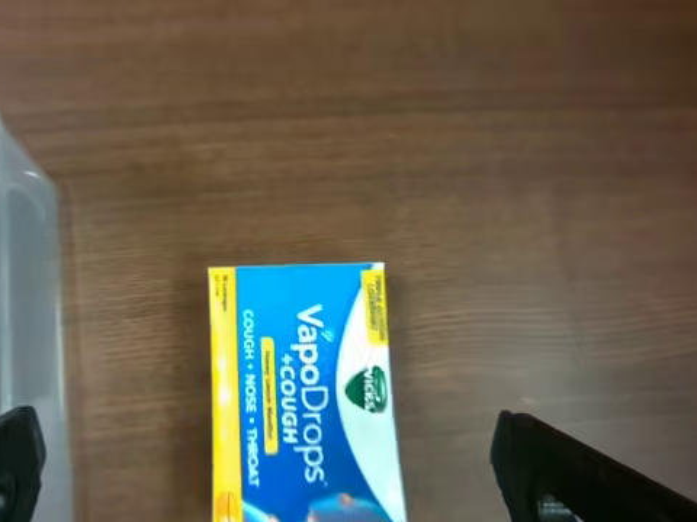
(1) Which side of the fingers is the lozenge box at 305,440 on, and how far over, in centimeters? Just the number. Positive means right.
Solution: 1
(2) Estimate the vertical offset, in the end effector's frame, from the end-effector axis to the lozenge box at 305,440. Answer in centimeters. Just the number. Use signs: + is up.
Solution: -8
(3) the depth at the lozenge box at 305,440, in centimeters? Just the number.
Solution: 20
